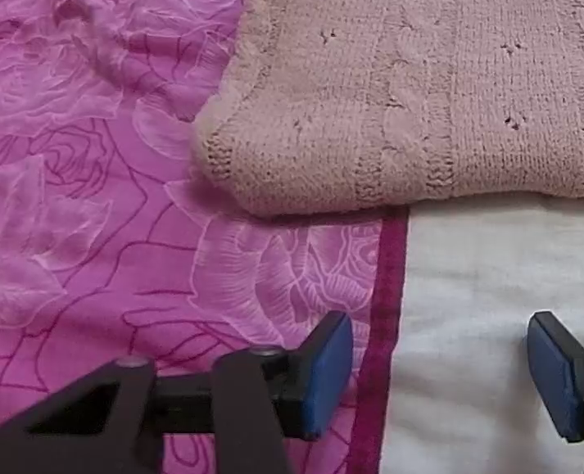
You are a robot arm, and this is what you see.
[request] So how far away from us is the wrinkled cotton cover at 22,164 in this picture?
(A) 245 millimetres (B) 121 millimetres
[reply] (A)
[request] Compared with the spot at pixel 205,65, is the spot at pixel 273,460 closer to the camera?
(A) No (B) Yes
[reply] (B)
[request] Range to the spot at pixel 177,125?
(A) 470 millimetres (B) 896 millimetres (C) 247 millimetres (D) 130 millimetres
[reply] (C)
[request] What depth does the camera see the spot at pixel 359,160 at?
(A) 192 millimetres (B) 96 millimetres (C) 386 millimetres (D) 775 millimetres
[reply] (A)
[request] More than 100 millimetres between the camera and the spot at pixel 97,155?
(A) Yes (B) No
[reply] (A)
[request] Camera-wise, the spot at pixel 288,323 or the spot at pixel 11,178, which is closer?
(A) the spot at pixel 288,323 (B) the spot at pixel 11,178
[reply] (A)
